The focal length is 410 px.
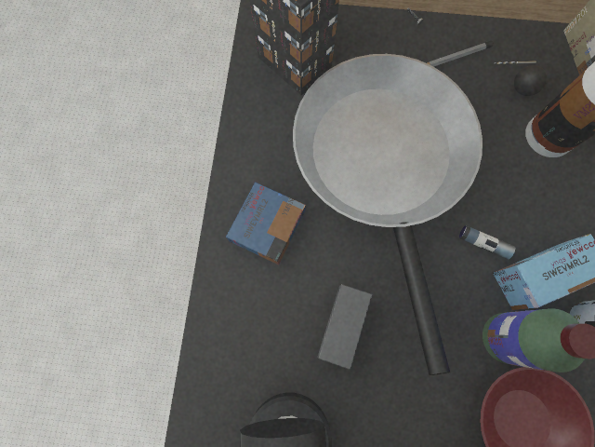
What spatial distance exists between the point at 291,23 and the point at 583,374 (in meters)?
0.535

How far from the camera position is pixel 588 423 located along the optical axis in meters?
0.447

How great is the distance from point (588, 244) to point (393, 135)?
26.5cm

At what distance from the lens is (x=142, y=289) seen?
1.166 metres

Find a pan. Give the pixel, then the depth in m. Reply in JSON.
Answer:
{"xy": [390, 157], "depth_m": 0.557}

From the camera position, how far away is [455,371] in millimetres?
492

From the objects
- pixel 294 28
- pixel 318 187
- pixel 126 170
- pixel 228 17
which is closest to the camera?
pixel 294 28

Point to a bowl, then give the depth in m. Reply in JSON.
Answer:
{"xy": [535, 412], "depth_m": 0.476}

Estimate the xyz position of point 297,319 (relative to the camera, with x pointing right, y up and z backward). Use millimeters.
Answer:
(-1, -119, -508)

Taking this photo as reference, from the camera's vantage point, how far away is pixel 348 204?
54.1 cm

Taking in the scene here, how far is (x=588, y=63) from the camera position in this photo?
1.873 ft

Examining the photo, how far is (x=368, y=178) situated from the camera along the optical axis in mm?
550

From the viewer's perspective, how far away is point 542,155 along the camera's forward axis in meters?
0.560

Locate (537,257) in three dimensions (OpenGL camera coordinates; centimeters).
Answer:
(27.2, -3.8, -46.4)

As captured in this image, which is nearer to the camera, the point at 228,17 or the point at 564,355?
the point at 564,355

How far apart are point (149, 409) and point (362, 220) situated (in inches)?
35.56

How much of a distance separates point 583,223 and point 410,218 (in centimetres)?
23.5

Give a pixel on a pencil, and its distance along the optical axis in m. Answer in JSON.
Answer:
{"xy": [461, 53], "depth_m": 0.592}

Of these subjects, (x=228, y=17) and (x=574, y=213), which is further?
(x=228, y=17)

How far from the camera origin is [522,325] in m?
0.416

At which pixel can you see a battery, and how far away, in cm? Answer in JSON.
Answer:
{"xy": [487, 242], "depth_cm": 51.3}
